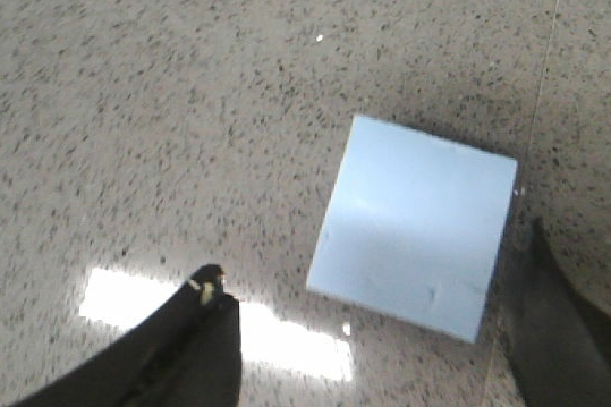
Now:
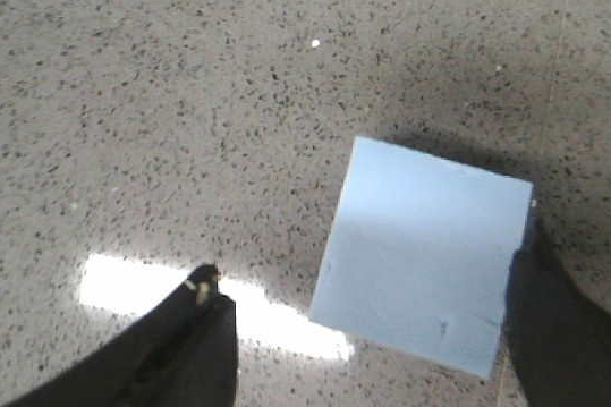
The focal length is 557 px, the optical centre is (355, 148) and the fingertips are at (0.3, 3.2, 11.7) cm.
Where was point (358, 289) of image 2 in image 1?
[354, 257]
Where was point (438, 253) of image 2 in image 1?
[428, 224]
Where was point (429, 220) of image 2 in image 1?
[421, 193]
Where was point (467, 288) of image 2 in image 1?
[455, 257]
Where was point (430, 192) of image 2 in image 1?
[423, 168]
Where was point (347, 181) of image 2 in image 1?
[345, 157]
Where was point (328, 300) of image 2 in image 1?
[325, 267]
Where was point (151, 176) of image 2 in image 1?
[162, 159]
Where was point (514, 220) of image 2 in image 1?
[500, 194]
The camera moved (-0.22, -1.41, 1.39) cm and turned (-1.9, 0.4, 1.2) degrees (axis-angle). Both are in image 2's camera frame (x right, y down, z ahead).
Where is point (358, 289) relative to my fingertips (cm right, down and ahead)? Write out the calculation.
Same point in image 1: (354, 257)
Lens distortion: small
Corrected for the turn = (354, 257) rotated by (1.9, -0.4, -1.2) degrees = (352, 238)
Parallax in y = 238 - 289 = -51 px
Pixels from centre = 238 - 148 = 90 px
Depth = (focal length * move down - pixels from centre * move ahead) / parallax = (557 * (-1.41) - 90 * 1.39) / (-51) = (-785.37 - 125.1) / (-51) = -910.47 / (-51) = 17.9 cm
Right of the camera = (x - centre x) * depth / focal length = (358 - 355) * 17.9 / 557 = 0.1 cm
Down from the camera = (y - centre y) * depth / focal length = (289 - 148) * 17.9 / 557 = 4.5 cm
Offset = (right, down, depth) - fingertips = (0.1, 4.5, 17.9) - (0.3, 3.2, 11.7) = (-0.2, 1.3, 6.2) cm
Would the fingertips close on that exact spot? no
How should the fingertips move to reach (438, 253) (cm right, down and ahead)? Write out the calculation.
Same point in image 1: (428, 224)
Lens distortion: small
Corrected for the turn = (428, 224) rotated by (1.9, -0.4, -1.2) degrees = (425, 204)
Parallax in y = 204 - 253 = -49 px
Pixels from centre = 204 - 148 = 56 px
Depth = (focal length * move down - pixels from centre * move ahead) / parallax = (557 * (-1.41) - 56 * 1.39) / (-49) = (-785.37 - 77.84) / (-49) = -863.21 / (-49) = 17.6 cm
Right of the camera = (x - centre x) * depth / focal length = (438 - 355) * 17.6 / 557 = 2.6 cm
Down from the camera = (y - centre y) * depth / focal length = (253 - 148) * 17.6 / 557 = 3.3 cm
Offset = (right, down, depth) - fingertips = (2.6, 3.3, 17.6) - (0.3, 3.2, 11.7) = (2.3, 0.1, 5.9) cm
Would the fingertips close on that exact spot? no
